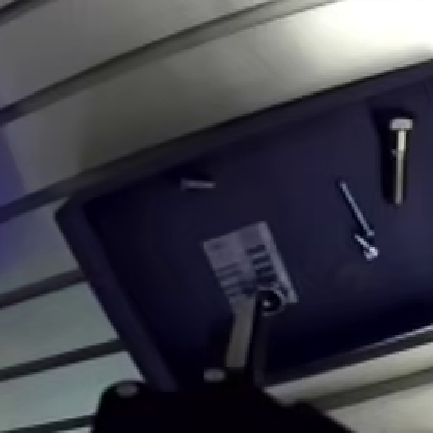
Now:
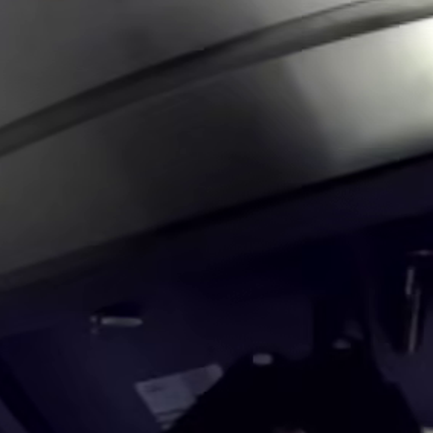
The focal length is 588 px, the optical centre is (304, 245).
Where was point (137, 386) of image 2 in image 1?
[204, 245]
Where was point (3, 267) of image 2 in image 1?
[110, 157]
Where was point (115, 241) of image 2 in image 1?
[196, 132]
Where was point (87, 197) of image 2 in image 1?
[179, 101]
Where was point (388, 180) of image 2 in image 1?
[375, 82]
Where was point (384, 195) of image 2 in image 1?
[373, 87]
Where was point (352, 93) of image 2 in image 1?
[351, 31]
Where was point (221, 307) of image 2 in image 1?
[268, 174]
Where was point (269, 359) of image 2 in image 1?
on the gripper
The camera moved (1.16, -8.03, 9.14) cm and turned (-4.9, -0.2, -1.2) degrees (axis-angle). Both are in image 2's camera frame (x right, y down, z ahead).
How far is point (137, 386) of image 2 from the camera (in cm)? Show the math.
In image 1: (204, 245)
Lens distortion: too large to triangulate
Depth by eye ≈ 21.1 cm
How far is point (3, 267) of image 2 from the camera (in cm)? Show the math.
In image 1: (110, 157)
Lens distortion: too large to triangulate
Depth by eye ≈ 19.4 cm
